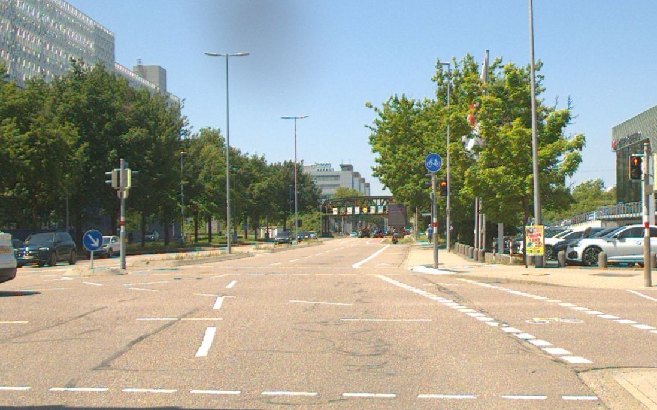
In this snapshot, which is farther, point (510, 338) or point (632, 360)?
point (510, 338)

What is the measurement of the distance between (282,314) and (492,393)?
25.1 feet

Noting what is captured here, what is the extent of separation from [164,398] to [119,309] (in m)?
9.06

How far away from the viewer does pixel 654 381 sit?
880cm

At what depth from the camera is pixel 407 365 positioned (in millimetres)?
10118

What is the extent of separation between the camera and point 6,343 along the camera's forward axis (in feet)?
40.9

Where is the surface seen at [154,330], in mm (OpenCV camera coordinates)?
(-2370, 1647, 13600)

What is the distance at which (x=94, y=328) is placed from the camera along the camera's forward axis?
14025 mm

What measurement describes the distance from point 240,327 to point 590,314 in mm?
5581

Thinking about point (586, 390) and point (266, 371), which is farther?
point (266, 371)

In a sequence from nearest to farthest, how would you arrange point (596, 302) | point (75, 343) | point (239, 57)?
point (75, 343) < point (596, 302) < point (239, 57)

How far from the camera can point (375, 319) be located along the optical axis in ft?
48.4

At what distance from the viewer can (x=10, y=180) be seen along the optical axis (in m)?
69.9

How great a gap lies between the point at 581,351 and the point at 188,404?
16.4 ft

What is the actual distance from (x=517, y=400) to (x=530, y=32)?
23246mm

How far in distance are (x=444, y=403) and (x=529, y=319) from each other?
21.8 ft

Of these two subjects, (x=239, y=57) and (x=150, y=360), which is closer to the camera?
(x=150, y=360)

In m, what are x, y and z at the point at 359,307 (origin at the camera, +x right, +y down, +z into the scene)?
(0.53, 1.71, 16.95)

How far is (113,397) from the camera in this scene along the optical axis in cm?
842

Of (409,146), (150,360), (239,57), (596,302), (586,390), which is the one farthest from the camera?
(409,146)

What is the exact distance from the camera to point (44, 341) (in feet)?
41.0

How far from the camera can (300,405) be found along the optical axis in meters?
7.98

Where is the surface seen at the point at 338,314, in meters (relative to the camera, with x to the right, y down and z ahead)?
(0.15, 1.69, 15.73)
